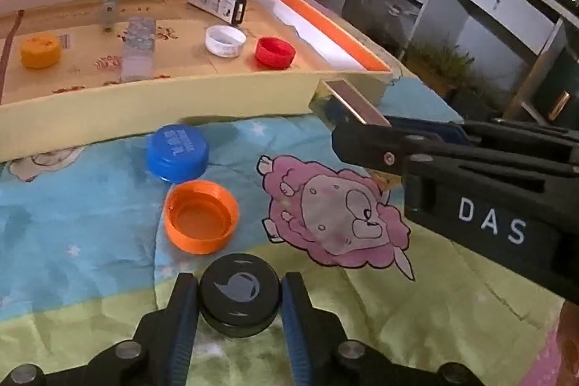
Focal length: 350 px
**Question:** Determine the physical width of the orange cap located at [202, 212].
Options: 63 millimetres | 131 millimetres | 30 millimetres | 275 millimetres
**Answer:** 30 millimetres

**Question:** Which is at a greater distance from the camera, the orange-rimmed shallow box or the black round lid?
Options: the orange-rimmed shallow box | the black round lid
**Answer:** the orange-rimmed shallow box

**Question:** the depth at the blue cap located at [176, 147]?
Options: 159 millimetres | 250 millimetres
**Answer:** 159 millimetres

